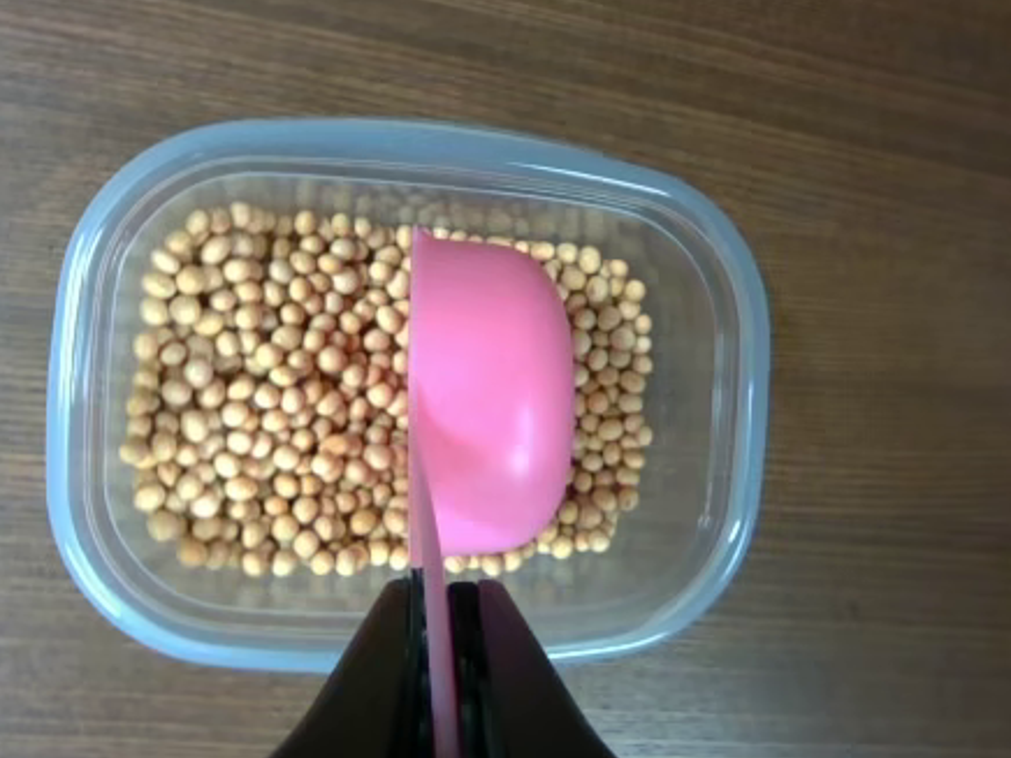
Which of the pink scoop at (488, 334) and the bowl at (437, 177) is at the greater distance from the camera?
the bowl
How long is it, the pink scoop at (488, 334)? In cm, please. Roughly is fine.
6 cm
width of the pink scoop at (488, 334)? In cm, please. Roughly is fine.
3 cm
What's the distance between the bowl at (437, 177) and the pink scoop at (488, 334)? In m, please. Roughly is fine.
0.05 m
